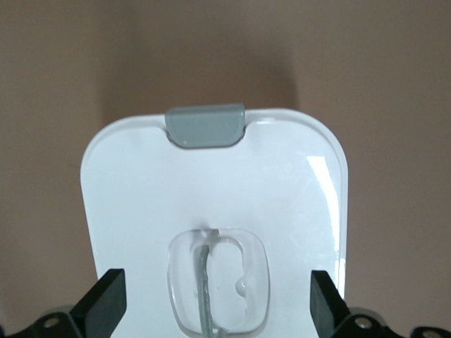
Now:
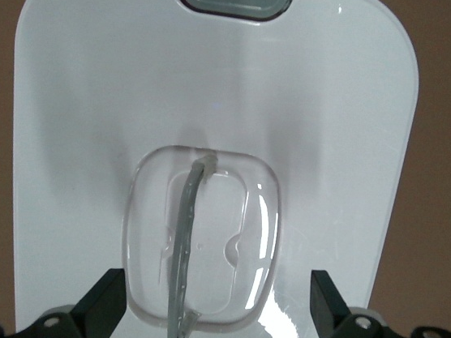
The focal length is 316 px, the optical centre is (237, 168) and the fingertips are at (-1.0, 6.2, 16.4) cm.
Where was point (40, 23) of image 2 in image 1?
[93, 174]
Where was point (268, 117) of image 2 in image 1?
[246, 203]
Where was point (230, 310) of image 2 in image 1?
[247, 324]
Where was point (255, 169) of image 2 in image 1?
[245, 235]
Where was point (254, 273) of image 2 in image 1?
[258, 299]
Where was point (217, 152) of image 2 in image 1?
[218, 230]
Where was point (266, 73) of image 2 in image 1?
[239, 176]
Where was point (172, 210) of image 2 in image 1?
[195, 266]
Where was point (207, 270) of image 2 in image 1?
[226, 301]
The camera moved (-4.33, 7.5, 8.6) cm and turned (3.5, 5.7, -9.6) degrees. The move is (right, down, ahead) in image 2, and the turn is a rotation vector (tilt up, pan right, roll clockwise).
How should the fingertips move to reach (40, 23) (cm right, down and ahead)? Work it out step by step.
Match in image 1: (93, 174)
Lens distortion: small
Corrected for the turn = (93, 174) rotated by (-3.5, -5.7, 9.6) degrees = (53, 166)
Shift in y = 166 - 23 = 143 px
Pixels from centre = 166 - 168 = -2 px
Depth = (focal length × move down - pixels from centre × move ahead) / shift = (316 × 7.5 - (-2) × 8.6) / 143 = (2370 - (-17.2)) / 143 = 2387.2 / 143 = 16.7 cm
Right of the camera ≈ -10.6 cm
Down from the camera ≈ -7.8 cm
Offset = (right, down, depth) - fingertips = (-10.6, -7.8, 16.7) - (-1.0, 6.2, 16.4) = (-9.6, -14.0, 0.3) cm
Would closing now pinch that exact spot? no
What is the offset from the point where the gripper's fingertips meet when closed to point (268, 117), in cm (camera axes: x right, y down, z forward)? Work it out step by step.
Match in image 1: (246, 203)
Lens distortion: small
Corrected for the turn = (246, 203) rotated by (-3.5, -5.7, 9.6) degrees = (207, 221)
Shift in y = 221 - 117 = 104 px
Pixels from centre = 221 - 168 = 53 px
Depth = (focal length × move down - pixels from centre × move ahead) / shift = (316 × 7.5 - 53 × 8.6) / 104 = (2370 - 455.8) / 104 = 1914.2 / 104 = 18.4 cm
Right of the camera = (x - centre x) × depth / focal length = (268 - 237) × 18.4 / 316 = 1.8 cm
Down from the camera = (y - centre y) × depth / focal length = (117 - 168) × 18.4 / 316 = -3.0 cm
Offset = (right, down, depth) - fingertips = (1.8, -3.0, 18.4) - (-1.0, 6.2, 16.4) = (2.8, -9.2, 2.0) cm
Would closing now pinch that exact spot? no
